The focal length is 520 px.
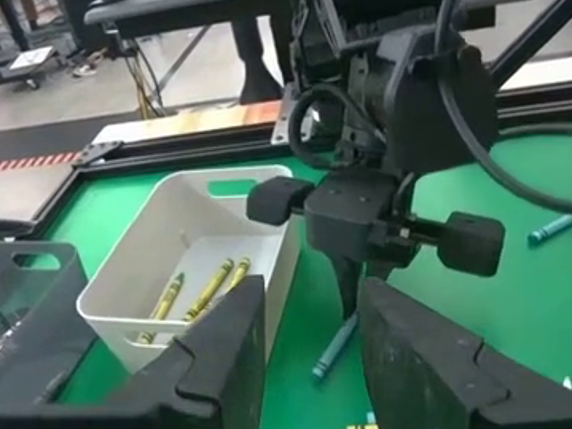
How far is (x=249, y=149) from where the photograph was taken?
0.67 meters

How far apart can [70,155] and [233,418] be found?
9.894 feet

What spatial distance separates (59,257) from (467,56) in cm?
37.1

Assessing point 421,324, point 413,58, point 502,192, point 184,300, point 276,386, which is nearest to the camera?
point 421,324

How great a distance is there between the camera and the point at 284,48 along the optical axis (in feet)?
3.10

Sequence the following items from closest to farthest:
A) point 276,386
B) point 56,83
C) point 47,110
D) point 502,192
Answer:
point 276,386
point 502,192
point 47,110
point 56,83

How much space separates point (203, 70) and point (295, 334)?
324.3 centimetres

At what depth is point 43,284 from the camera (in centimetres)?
48.2

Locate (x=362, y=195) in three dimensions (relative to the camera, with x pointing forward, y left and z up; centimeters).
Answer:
(32.9, -4.8, 1.2)

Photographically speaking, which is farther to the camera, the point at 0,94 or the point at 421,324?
the point at 0,94

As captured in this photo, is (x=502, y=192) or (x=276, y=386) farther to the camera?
(x=502, y=192)

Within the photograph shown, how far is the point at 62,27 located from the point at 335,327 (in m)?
4.83

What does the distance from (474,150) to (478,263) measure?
0.11 meters

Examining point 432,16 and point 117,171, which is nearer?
point 432,16

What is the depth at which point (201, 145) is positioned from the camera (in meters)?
0.72

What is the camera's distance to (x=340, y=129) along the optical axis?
2.119 ft

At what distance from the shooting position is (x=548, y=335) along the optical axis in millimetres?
377

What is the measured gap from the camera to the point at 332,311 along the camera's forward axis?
43.5 centimetres

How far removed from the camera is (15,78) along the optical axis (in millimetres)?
3891

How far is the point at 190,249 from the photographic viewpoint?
532 mm

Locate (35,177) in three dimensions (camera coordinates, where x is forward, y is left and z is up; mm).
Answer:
(2681, 1330, 194)

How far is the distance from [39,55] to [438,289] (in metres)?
4.41

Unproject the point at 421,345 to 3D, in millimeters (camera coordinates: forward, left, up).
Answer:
(75, -19, -19)
